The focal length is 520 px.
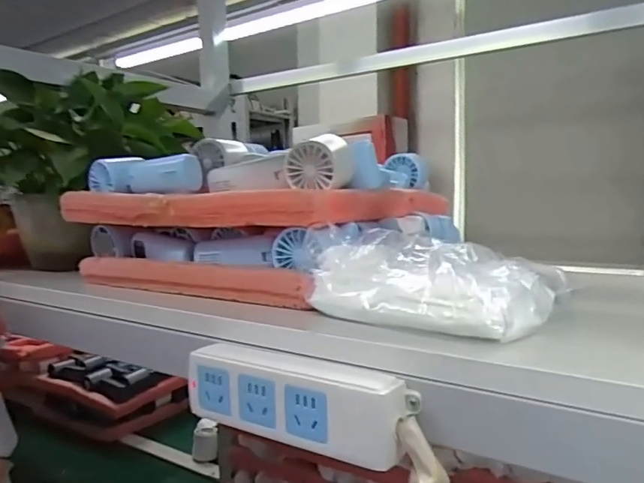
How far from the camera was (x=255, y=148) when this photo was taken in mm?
657

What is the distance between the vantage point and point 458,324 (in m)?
0.336

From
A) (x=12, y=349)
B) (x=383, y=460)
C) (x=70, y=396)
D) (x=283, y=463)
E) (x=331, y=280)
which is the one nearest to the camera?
(x=383, y=460)

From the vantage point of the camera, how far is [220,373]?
387 mm

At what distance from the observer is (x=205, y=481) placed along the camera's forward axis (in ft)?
4.324

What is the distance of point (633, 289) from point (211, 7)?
906 mm

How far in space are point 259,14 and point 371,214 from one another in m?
0.742

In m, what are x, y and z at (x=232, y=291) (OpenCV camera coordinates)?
(-0.087, 0.048, 0.504)

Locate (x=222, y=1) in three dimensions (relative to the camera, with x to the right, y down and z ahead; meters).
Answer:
(-0.202, -0.486, 1.057)

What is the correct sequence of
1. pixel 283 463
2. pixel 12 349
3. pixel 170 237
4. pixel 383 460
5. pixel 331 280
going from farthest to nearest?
pixel 12 349 → pixel 283 463 → pixel 170 237 → pixel 331 280 → pixel 383 460

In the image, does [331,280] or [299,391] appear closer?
[299,391]

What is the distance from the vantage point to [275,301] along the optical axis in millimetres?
466

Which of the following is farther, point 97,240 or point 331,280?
point 97,240

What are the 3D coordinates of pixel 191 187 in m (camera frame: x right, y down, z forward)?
(-0.137, -0.057, 0.548)

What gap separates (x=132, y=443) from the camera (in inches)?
51.07

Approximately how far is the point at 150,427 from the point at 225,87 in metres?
0.875

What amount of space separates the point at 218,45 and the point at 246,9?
0.128 meters

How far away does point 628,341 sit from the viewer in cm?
39.5

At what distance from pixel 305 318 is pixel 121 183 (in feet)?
1.035

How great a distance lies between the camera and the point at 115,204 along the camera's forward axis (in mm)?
563

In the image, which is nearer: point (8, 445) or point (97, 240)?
point (8, 445)

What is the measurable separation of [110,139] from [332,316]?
45.6 cm

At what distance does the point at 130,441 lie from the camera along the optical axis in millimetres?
1296
